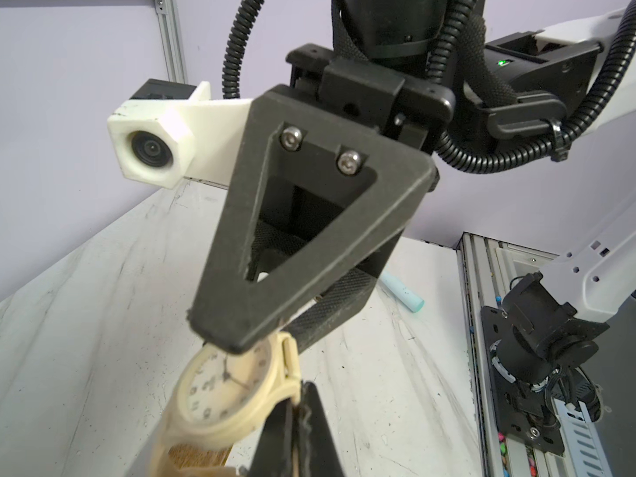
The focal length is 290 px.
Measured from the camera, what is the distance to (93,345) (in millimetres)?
402

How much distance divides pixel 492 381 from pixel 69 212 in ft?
2.473

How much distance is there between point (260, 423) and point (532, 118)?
18.7 cm

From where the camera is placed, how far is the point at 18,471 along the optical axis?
0.962 ft

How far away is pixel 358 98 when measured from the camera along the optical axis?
10.7 cm

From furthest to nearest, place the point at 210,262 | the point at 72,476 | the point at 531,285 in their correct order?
1. the point at 531,285
2. the point at 72,476
3. the point at 210,262

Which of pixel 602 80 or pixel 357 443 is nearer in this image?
pixel 602 80

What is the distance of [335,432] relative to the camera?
36.3 centimetres

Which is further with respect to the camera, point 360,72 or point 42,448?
point 42,448

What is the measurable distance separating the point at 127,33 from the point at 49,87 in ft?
0.626

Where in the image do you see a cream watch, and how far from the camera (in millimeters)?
(226,397), 77 millimeters

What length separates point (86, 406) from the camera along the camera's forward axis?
0.346 meters

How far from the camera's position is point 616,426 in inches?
16.30

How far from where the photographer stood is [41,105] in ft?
1.443

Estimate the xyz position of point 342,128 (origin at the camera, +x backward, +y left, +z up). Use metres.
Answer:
(-0.099, -0.008, 0.034)

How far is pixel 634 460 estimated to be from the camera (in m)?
0.385

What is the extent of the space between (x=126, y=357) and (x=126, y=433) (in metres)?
0.099

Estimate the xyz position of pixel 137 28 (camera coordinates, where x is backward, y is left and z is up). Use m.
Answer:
(-0.568, 0.368, 0.400)
